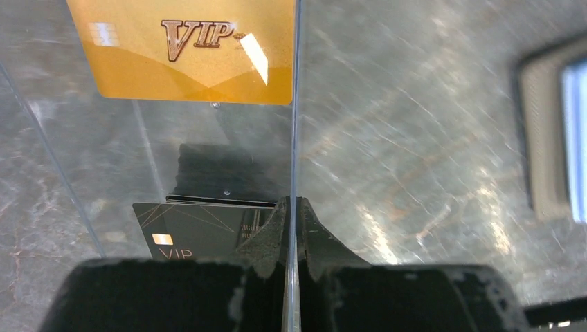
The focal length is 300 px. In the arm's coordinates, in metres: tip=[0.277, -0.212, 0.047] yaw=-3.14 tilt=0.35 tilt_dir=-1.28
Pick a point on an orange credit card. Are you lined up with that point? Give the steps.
Orange credit card: at (174, 50)
Going straight down, the gripper lands at: (301, 165)
Gap right in the picture ~ -0.061 m
Gap up in the picture ~ 0.066 m
Picture right, in the arm's axes = (cos(yaw), sin(yaw)) = (cos(-3.14), sin(-3.14)) = (-1.000, -0.002)
Picture up, in the arm's axes = (-sin(yaw), cos(yaw)) = (0.002, -1.000)
Move = gap right * picture right + gap up * picture up = -0.061 * (-1.000, -0.002) + 0.066 * (0.002, -1.000) = (0.061, -0.066) m
Goal = tip + move = (0.277, -0.212) + (0.061, -0.066) = (0.338, -0.278) m
Distance to move = sqrt(0.061**2 + (-0.066)**2) = 0.090 m
Lined up (within 0.02 m)? 0.090 >= 0.02, so no
